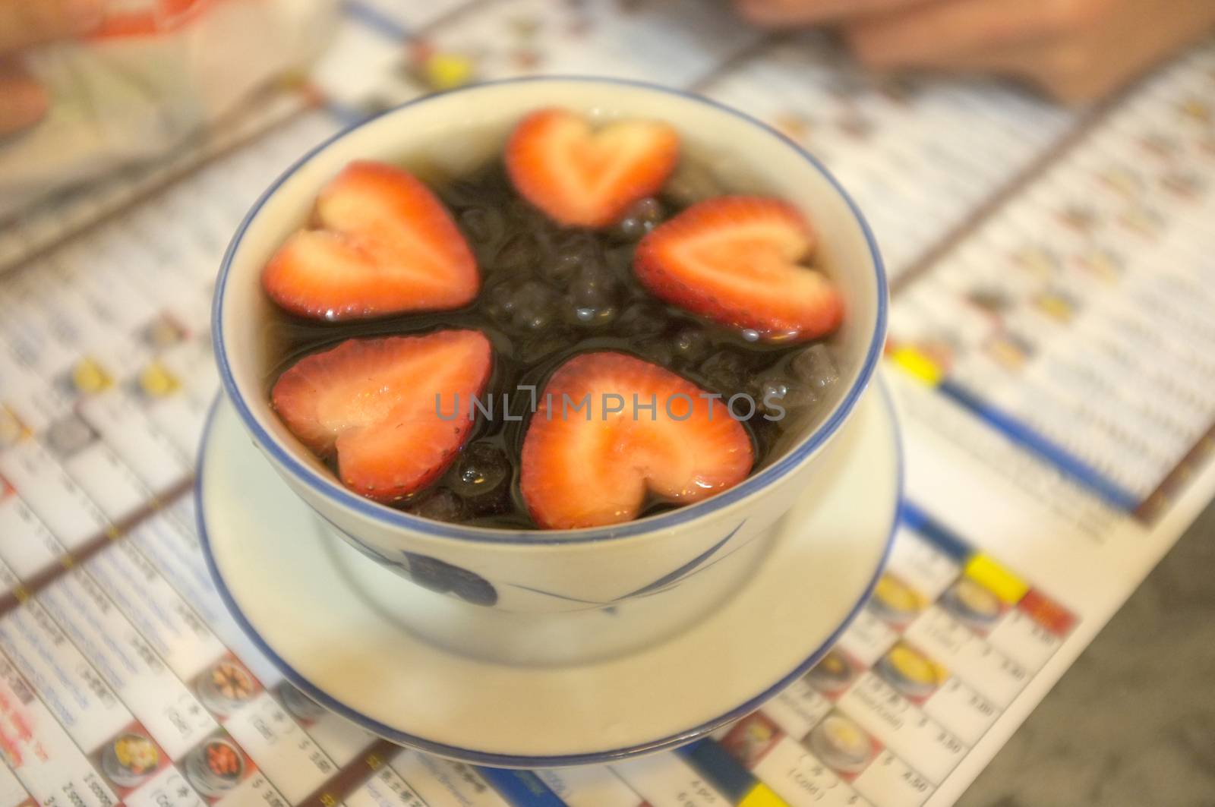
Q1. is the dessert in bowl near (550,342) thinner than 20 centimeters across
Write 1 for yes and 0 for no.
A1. 1

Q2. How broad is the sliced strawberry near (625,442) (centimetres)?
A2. 4.0 centimeters

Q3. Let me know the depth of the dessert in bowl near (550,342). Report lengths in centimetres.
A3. 24.6 centimeters

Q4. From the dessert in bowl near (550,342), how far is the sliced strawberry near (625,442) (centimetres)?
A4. 3.0 centimeters

